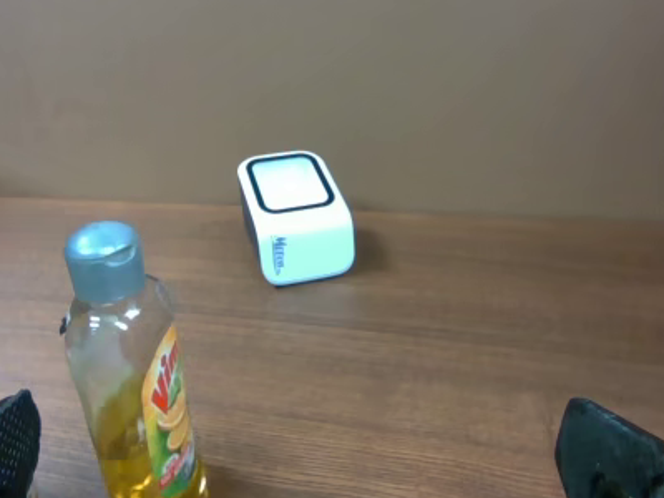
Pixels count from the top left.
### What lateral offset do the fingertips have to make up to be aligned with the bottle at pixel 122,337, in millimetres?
75 mm left

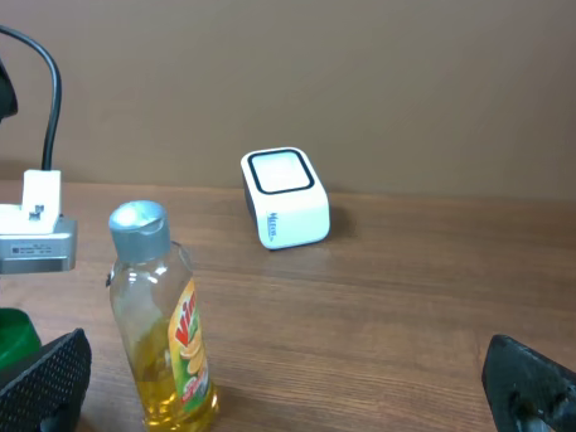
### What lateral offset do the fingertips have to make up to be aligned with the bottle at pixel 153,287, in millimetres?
75 mm left

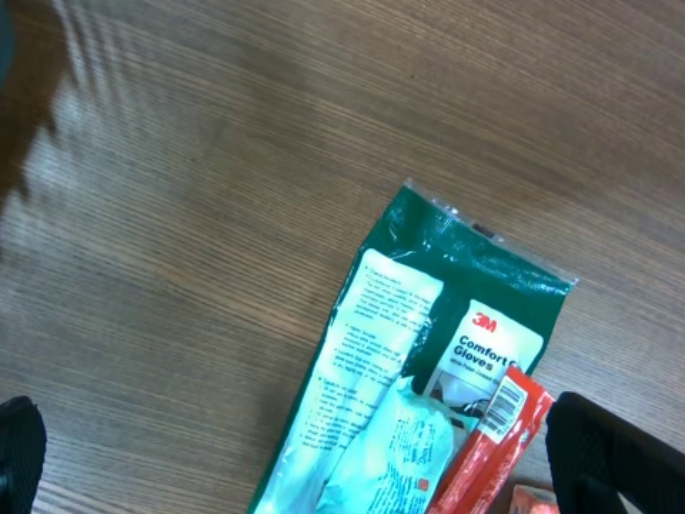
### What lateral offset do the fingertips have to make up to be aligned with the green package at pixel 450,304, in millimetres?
84 mm right

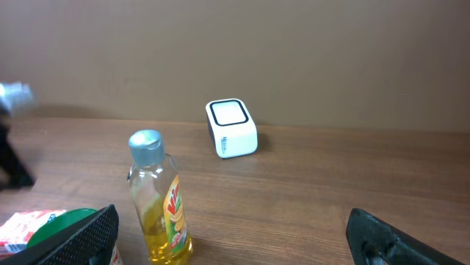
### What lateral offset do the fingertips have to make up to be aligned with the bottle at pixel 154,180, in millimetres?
75 mm left

